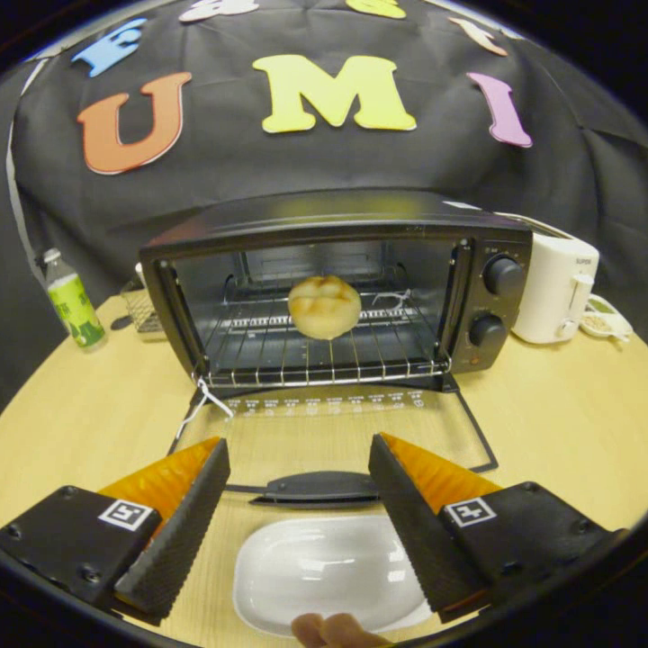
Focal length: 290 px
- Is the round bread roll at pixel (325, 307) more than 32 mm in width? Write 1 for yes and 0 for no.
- 1
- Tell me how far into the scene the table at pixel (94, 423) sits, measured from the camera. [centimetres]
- Its depth is about 27.3 cm.
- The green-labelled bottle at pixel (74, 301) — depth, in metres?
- 0.356 m or so.
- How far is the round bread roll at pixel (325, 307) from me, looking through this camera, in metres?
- 0.246 m from the camera.
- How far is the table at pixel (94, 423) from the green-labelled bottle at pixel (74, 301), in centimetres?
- approx 22.3 cm
